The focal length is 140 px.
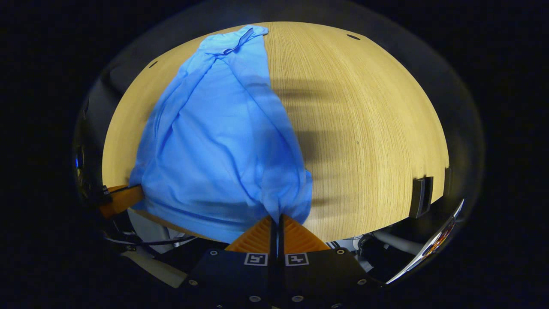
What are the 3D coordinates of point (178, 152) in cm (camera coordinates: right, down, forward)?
(-13.4, -0.9, 15.5)

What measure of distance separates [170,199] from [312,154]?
20.4 centimetres

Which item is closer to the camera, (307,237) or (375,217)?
(307,237)

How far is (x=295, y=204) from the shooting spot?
0.463 feet

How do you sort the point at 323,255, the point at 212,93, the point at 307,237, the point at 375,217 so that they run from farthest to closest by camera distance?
the point at 212,93 > the point at 375,217 > the point at 307,237 > the point at 323,255

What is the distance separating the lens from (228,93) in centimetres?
16.6

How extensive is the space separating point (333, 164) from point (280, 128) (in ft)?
0.251

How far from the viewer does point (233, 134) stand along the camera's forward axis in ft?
0.512

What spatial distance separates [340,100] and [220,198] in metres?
0.217

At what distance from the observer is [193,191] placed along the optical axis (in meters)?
0.146

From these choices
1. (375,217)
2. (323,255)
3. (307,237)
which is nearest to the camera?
(323,255)

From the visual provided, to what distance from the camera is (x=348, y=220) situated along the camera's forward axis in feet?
0.451

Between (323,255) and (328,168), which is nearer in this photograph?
(323,255)

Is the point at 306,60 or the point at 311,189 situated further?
the point at 306,60

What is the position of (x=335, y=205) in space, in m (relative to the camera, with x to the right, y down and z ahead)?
(0.071, 0.063, 0.142)

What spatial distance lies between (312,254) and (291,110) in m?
0.169

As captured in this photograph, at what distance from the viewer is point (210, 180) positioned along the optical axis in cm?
15.0

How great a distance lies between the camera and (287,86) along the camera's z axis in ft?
0.567

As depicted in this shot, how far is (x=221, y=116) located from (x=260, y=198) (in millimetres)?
124

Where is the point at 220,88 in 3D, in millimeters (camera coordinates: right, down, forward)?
(-82, -118, 168)

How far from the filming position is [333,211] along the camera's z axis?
14.1 cm

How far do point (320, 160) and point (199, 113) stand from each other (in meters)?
0.173

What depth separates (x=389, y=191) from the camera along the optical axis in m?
0.138
